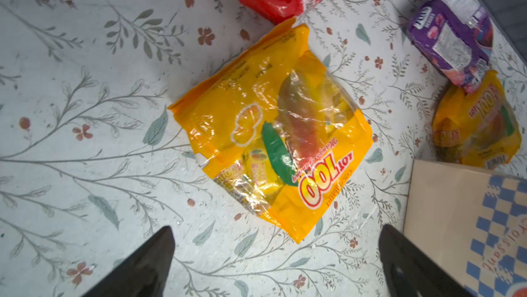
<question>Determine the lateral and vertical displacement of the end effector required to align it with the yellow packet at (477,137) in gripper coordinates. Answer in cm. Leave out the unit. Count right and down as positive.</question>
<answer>[32.3, 8.3]</answer>
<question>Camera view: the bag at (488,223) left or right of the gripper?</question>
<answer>right</answer>
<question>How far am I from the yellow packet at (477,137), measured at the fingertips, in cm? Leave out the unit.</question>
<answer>39.7</answer>
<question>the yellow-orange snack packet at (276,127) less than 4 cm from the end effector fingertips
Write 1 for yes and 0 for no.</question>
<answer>0</answer>
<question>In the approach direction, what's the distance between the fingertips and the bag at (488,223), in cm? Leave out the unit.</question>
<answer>8.7</answer>
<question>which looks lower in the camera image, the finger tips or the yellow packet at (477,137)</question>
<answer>the finger tips</answer>
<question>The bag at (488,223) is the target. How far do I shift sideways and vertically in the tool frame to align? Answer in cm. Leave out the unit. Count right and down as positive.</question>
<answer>[23.0, 10.5]</answer>
